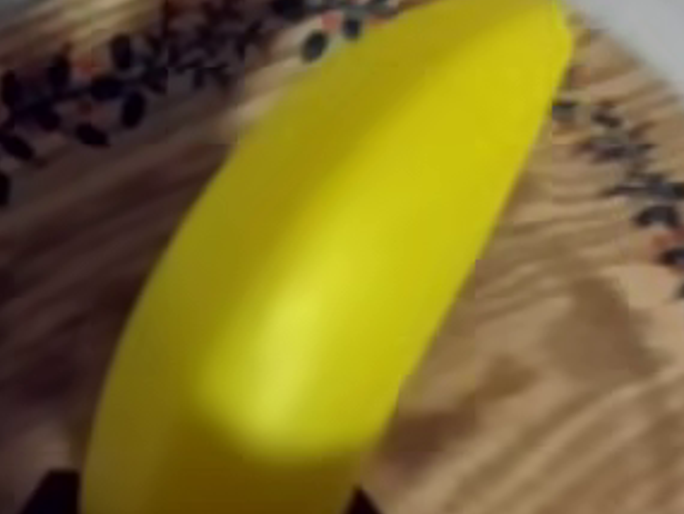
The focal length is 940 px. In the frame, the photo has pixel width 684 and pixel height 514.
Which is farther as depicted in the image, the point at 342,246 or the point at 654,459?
the point at 654,459

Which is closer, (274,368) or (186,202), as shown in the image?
(274,368)

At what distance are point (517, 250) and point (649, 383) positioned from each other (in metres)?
0.06

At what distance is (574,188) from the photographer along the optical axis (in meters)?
0.22

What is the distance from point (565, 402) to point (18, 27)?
0.527ft

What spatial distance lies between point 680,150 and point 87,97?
0.14 m

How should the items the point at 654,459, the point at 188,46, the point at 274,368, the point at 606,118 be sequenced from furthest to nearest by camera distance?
1. the point at 654,459
2. the point at 606,118
3. the point at 188,46
4. the point at 274,368

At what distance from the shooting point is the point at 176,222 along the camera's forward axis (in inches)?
7.90

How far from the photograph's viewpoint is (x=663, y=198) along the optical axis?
0.23 metres

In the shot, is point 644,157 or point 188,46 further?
point 644,157

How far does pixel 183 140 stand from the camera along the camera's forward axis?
196 mm

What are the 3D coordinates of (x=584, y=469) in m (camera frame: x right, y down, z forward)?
(0.066, 0.056, 0.241)

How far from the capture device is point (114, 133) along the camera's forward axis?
0.19 m

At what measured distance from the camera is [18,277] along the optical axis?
7.53 inches

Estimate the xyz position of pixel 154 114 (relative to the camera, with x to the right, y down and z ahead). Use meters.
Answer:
(-0.039, -0.030, 0.192)

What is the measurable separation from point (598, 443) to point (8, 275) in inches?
6.15

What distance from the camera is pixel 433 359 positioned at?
224 millimetres

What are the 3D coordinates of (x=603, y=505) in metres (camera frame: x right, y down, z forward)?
(0.073, 0.068, 0.245)

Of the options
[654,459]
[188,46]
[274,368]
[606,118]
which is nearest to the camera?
[274,368]

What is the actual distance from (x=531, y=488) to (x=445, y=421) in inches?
1.32

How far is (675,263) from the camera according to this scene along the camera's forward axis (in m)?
0.23

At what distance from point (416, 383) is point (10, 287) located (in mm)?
98

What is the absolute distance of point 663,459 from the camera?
0.25m
